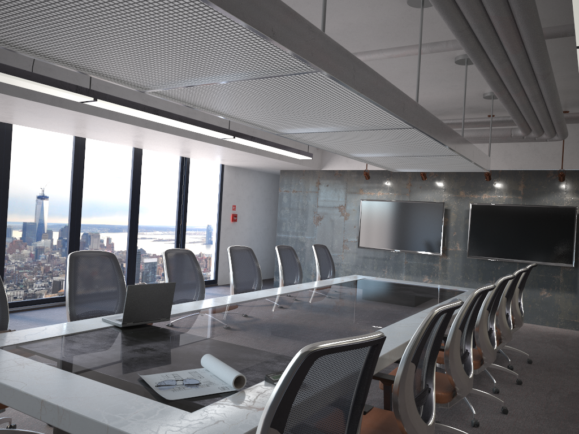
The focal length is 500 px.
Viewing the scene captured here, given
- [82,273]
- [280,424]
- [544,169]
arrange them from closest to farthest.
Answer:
[280,424] < [82,273] < [544,169]

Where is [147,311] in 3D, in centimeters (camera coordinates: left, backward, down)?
(94, -333, 63)

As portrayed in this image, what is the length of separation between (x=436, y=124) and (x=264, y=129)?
1.54 m

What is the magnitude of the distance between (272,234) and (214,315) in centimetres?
850

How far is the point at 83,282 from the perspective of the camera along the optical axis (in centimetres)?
382

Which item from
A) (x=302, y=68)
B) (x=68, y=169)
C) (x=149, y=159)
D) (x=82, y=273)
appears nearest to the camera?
(x=302, y=68)

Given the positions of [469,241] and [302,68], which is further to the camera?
[469,241]

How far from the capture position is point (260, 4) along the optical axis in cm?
211

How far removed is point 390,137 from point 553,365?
3400 millimetres

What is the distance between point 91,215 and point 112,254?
13.9ft

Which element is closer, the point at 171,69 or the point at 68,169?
the point at 171,69

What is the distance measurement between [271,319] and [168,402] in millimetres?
1783

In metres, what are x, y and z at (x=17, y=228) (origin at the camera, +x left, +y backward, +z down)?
(3.78, -6.96, 0.16)

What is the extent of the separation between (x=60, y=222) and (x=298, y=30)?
628 cm

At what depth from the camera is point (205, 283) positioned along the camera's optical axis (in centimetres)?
1029

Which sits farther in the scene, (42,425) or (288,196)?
(288,196)

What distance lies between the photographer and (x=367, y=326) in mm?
3697

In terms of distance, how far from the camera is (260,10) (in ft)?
6.92

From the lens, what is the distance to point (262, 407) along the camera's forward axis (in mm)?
2011

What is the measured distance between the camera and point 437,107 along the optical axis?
25.4 ft

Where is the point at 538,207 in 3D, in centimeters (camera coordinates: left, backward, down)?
(-403, -813, -15)

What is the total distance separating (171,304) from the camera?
11.4 ft

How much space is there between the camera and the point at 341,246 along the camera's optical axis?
1006 cm
